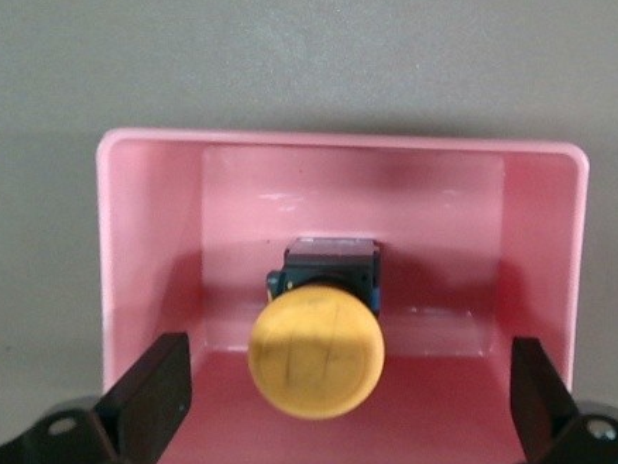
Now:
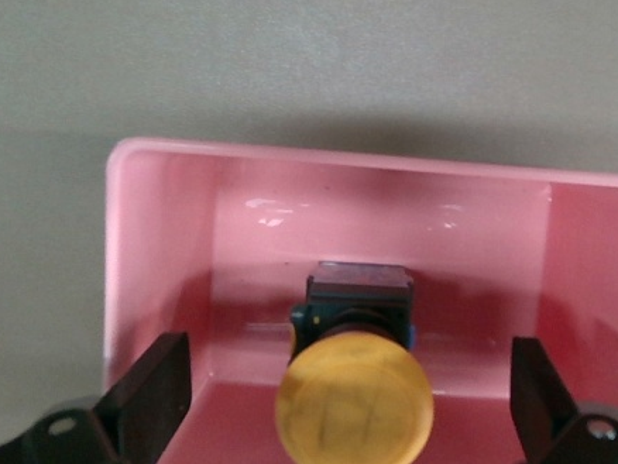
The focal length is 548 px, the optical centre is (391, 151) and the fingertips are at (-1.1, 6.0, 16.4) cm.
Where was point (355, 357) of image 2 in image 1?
[312, 305]
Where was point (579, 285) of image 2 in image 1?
[526, 247]
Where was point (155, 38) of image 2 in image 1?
[141, 45]
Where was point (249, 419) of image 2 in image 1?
[239, 380]
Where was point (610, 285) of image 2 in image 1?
[547, 243]
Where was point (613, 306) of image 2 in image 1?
[550, 262]
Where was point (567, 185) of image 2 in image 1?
[509, 154]
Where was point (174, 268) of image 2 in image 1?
[164, 248]
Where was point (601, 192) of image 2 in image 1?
[537, 160]
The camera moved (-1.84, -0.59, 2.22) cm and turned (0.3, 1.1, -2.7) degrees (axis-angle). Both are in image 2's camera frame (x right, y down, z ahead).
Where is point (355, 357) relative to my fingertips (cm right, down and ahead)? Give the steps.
In image 1: (312, 305)
Lens distortion: small
Corrected for the turn = (312, 305) rotated by (-0.3, -1.1, 2.7) degrees = (294, 304)
Disparity in x = 294 − 355 = -61 px
Pixels from centre = 294 − 391 = -97 px
Depth = (focal length × move right − pixels from centre × move ahead) ÷ disparity = (548 × (-1.84) − (-97) × 2.22) ÷ (-61) = (-1008.32 − (-215.34)) ÷ (-61) = -792.98 ÷ (-61) = 13.0 cm
Right of the camera = (x − centre x) × depth ÷ focal length = (355 − 391) × 13.0 ÷ 548 = -0.9 cm
Down from the camera = (y − centre y) × depth ÷ focal length = (357 − 151) × 13.0 ÷ 548 = 4.9 cm
From the fingertips = (right, down, depth) − fingertips = (-0.9, 4.9, 13.0) − (-1.1, 6.0, 16.4) = (0.2, -1.1, -3.4) cm
Between the fingers? maybe
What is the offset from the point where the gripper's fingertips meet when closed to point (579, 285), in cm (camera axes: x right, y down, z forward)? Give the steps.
In image 1: (526, 247)
Lens distortion: small
Corrected for the turn = (526, 247) rotated by (-0.3, -1.1, 2.7) degrees = (510, 256)
Disparity in x = 510 − 579 = -69 px
Pixels from centre = 510 − 391 = 119 px
Depth = (focal length × move right − pixels from centre × move ahead) ÷ disparity = (548 × (-1.84) − 119 × 2.22) ÷ (-69) = (-1008.32 − 264.18) ÷ (-69) = -1272.5 ÷ (-69) = 18.4 cm
Right of the camera = (x − centre x) × depth ÷ focal length = (579 − 391) × 18.4 ÷ 548 = 6.3 cm
Down from the camera = (y − centre y) × depth ÷ focal length = (285 − 151) × 18.4 ÷ 548 = 4.5 cm
From the fingertips = (right, down, depth) − fingertips = (6.3, 4.5, 18.4) − (-1.1, 6.0, 16.4) = (7.4, -1.5, 2.0) cm
Between the fingers? no
